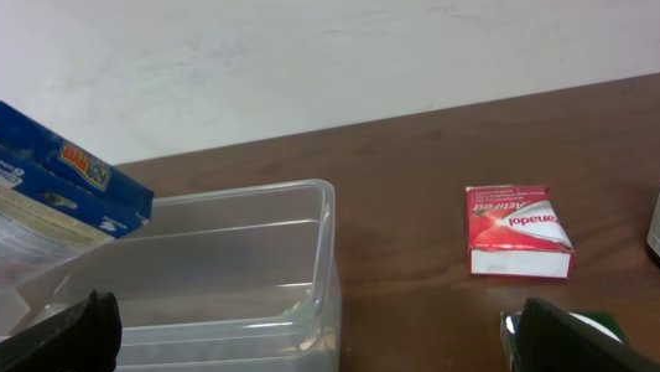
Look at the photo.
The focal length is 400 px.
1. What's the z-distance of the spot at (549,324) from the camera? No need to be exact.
9 cm
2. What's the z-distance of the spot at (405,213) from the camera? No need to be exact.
41 cm
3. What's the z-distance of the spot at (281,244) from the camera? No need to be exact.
32 cm
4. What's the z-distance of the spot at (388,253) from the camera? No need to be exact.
36 cm
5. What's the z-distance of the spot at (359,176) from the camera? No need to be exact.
49 cm
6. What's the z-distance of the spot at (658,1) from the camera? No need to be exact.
54 cm
